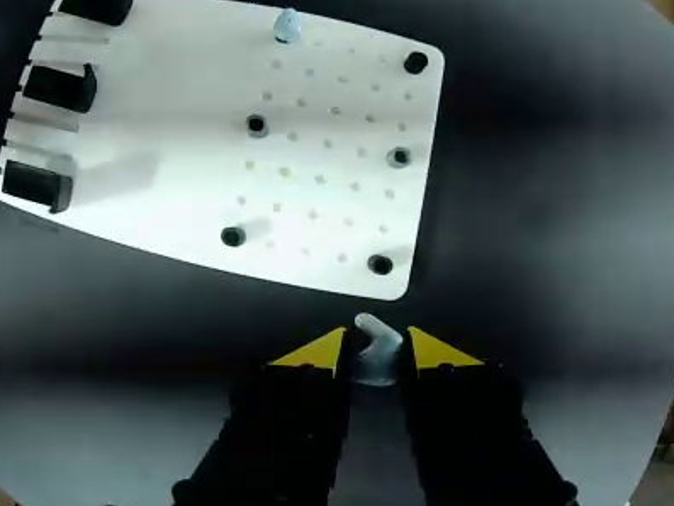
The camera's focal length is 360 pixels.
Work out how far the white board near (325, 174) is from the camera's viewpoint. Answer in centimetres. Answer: 19.4 cm
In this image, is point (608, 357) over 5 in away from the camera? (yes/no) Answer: yes
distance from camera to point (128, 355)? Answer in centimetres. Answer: 19.4 cm
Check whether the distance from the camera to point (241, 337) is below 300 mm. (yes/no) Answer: yes
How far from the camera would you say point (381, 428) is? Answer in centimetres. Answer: 21.6 cm
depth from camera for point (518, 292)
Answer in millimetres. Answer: 220 mm
